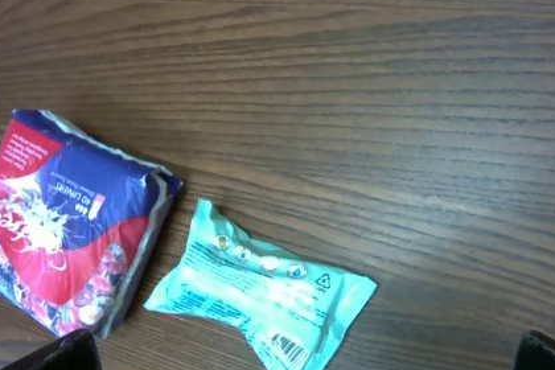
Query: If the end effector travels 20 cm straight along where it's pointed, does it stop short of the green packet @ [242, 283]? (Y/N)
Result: N
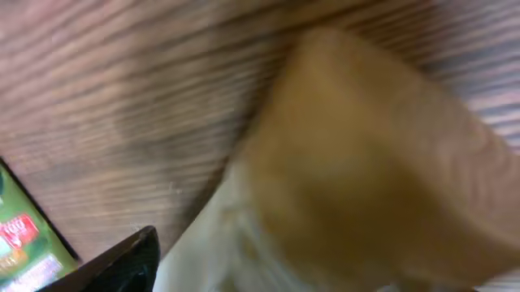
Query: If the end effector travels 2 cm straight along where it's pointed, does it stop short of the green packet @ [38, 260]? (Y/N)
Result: Y
